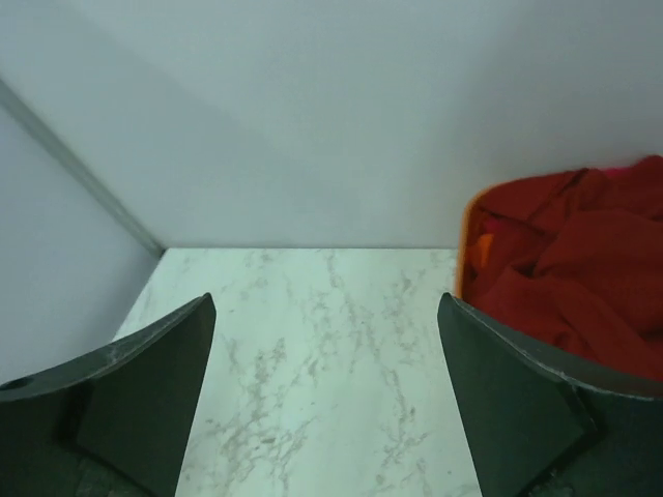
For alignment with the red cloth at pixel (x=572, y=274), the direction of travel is right.
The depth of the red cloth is 479 mm.
